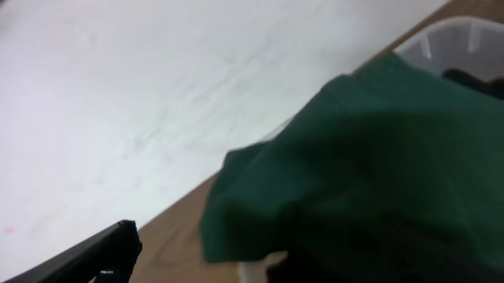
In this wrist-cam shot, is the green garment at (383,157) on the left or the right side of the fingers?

Right.

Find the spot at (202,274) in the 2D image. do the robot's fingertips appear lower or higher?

Higher.

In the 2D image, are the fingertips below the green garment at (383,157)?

Yes.

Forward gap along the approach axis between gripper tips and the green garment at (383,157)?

0.061 m.

